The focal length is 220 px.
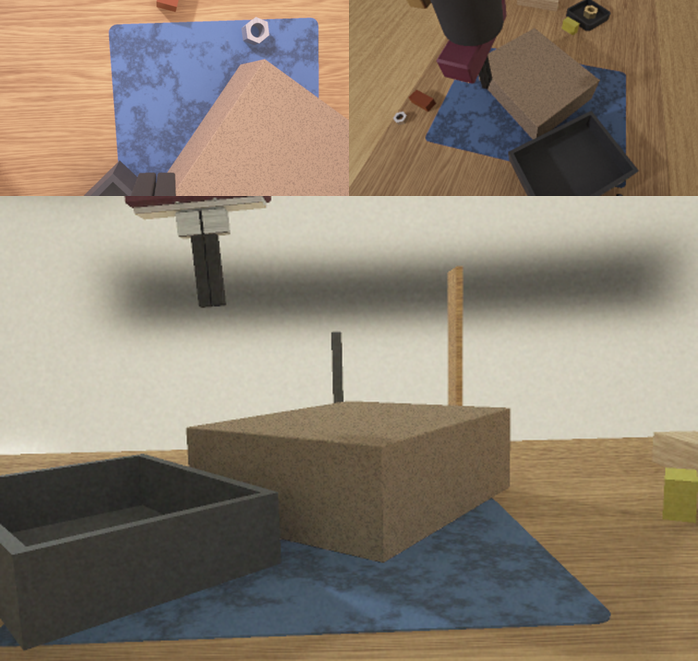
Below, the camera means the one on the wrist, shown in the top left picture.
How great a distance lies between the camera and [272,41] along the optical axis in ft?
1.069

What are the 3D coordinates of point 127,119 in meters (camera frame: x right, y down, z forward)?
(-0.069, 0.032, 0.319)

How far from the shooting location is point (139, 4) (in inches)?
12.20

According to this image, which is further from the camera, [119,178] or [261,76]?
[119,178]

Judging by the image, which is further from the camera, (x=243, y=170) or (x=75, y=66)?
(x=75, y=66)

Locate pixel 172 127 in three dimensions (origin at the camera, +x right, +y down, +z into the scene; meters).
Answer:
(-0.003, 0.044, 0.324)

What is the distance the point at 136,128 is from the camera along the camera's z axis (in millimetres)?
320

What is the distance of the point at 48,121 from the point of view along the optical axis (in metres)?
0.312

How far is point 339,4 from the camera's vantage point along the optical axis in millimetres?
331

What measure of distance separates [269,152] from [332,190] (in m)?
0.096

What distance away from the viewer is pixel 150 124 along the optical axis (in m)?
0.322

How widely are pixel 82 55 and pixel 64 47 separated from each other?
0.089 ft

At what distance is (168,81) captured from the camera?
1.047 ft

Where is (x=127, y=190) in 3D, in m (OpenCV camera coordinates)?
(-0.060, 0.119, 0.277)

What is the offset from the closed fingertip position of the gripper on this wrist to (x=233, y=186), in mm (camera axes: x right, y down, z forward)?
(82, 51, 112)

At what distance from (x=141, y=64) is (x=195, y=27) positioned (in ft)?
0.312

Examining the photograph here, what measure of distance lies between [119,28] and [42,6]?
0.109 meters

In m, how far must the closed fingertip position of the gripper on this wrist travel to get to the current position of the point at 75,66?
0.233

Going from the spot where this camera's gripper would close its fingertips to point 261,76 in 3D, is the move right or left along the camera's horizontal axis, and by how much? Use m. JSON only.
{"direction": "right", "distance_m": 0.112}

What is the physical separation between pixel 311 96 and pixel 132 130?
0.785ft

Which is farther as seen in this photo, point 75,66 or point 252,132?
point 75,66

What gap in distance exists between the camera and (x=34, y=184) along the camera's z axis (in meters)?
0.317

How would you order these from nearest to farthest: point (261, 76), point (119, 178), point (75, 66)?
point (261, 76) → point (119, 178) → point (75, 66)

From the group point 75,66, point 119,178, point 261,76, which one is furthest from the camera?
point 75,66

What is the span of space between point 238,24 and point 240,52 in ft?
0.134

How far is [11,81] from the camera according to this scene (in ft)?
1.000

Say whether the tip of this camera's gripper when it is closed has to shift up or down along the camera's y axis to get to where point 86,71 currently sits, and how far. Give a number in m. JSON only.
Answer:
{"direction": "up", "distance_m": 0.093}
